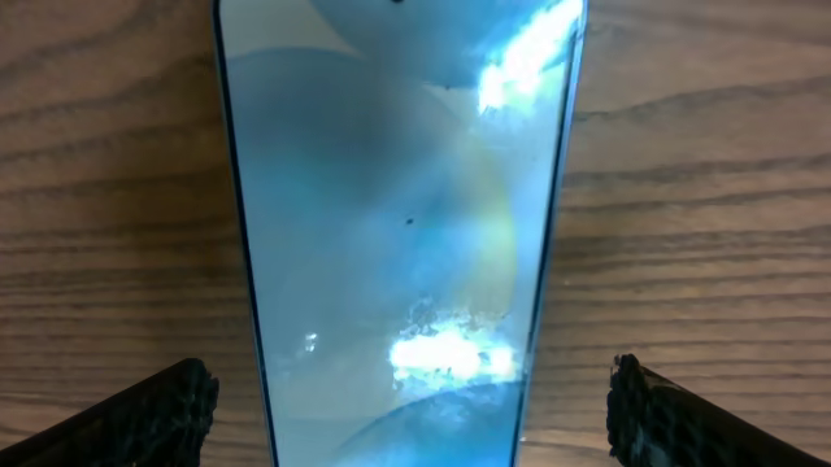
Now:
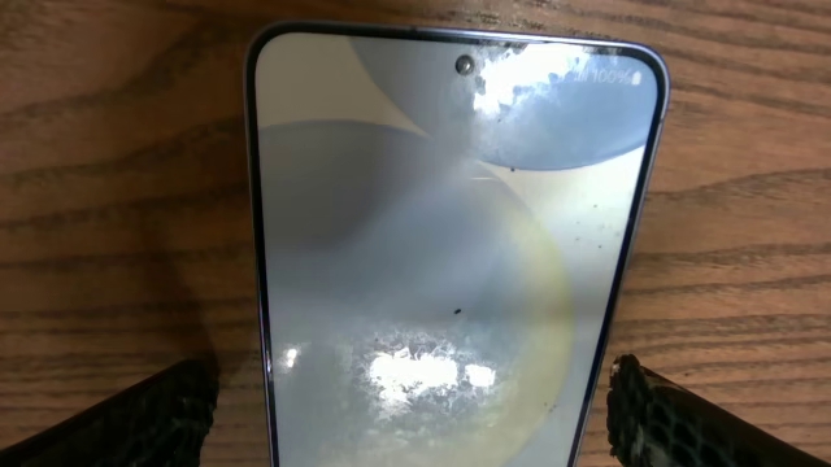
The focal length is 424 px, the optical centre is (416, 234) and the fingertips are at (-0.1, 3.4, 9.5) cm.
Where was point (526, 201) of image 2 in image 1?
[462, 117]
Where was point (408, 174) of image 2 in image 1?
[356, 95]
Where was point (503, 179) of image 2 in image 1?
[439, 97]
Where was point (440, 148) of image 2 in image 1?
[382, 71]
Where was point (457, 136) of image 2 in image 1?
[395, 58]
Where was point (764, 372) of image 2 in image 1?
[712, 290]
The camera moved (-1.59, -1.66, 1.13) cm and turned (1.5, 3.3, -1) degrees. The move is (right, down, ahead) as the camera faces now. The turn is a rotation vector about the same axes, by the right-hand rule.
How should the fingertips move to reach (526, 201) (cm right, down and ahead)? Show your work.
Same point in image 1: (462, 117)
Lens distortion: small
Without the rotation = (462, 117) rotated by (-1.5, -3.3, 1) degrees = (439, 130)
Disparity in x = 439 − 526 = -87 px
Pixels from centre = 439 − 416 = 23 px
Depth = (focal length × move right − pixels from centre × move ahead) ÷ disparity = (424 × (-1.59) − 23 × 1.13) ÷ (-87) = (-674.16 − 25.99) ÷ (-87) = -700.15 ÷ (-87) = 8.0 cm
Right of the camera = (x − centre x) × depth ÷ focal length = (526 − 416) × 8.0 ÷ 424 = 2.1 cm
Down from the camera = (y − centre y) × depth ÷ focal length = (201 − 234) × 8.0 ÷ 424 = -0.6 cm
Offset = (right, down, depth) − fingertips = (2.1, -0.6, 8.0) − (-0.1, 3.4, 9.5) = (2.2, -4.0, -1.5) cm
Between the fingers? no
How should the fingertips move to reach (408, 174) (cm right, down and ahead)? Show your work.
Same point in image 1: (356, 95)
Lens distortion: small
Without the rotation = (356, 95) rotated by (-1.5, -3.3, 1) degrees = (334, 105)
Disparity in x = 334 − 408 = -74 px
Pixels from centre = 334 − 416 = -82 px
Depth = (focal length × move right − pixels from centre × move ahead) ÷ disparity = (424 × (-1.59) − (-82) × 1.13) ÷ (-74) = (-674.16 − (-92.66)) ÷ (-74) = -581.5 ÷ (-74) = 7.9 cm
Right of the camera = (x − centre x) × depth ÷ focal length = (408 − 416) × 7.9 ÷ 424 = -0.1 cm
Down from the camera = (y − centre y) × depth ÷ focal length = (174 − 234) × 7.9 ÷ 424 = -1.1 cm
Offset = (right, down, depth) − fingertips = (-0.1, -1.1, 7.9) − (-0.1, 3.4, 9.5) = (0.0, -4.5, -1.6) cm
Between the fingers? no
